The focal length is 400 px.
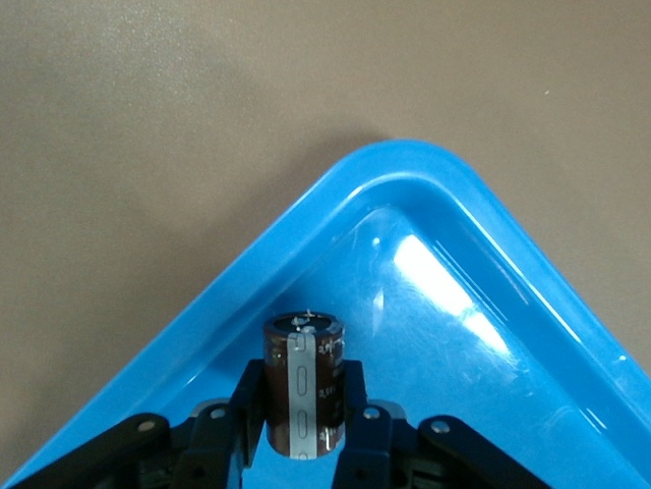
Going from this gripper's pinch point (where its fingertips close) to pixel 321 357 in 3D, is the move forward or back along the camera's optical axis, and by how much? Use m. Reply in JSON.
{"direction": "back", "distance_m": 0.033}

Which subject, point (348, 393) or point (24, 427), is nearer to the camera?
point (348, 393)

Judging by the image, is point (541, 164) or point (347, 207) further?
point (541, 164)

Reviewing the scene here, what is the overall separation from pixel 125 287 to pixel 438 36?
166 millimetres

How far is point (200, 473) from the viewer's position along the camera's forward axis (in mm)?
86

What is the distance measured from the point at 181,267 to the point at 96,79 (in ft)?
0.263

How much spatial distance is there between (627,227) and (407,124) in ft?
0.367

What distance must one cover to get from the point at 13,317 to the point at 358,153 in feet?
0.511

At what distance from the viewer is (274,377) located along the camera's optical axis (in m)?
0.135

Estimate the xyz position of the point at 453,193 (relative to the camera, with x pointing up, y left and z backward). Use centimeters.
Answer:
(1.9, -4.3, -13.6)

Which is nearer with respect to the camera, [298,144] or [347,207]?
[347,207]

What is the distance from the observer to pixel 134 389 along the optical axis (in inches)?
5.44

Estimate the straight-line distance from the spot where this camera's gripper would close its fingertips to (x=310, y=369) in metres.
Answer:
0.040

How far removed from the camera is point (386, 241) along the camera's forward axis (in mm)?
167

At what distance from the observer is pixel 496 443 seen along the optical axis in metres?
0.184

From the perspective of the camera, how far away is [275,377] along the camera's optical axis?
0.441 feet

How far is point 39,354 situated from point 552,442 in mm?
235

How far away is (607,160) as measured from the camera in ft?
0.566

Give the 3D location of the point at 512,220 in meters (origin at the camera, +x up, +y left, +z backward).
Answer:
(0.010, -0.065, -0.139)

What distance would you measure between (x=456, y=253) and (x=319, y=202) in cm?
6.4

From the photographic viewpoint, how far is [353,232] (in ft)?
0.543

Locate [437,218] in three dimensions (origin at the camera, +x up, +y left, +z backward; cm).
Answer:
(1.2, -4.2, -15.1)

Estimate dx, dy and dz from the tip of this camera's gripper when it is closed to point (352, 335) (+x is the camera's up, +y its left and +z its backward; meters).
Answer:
(0.024, -0.021, -0.007)

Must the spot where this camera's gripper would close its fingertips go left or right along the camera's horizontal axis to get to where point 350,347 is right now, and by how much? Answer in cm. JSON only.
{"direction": "right", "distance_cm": 2.0}

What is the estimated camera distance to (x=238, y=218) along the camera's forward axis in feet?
0.537
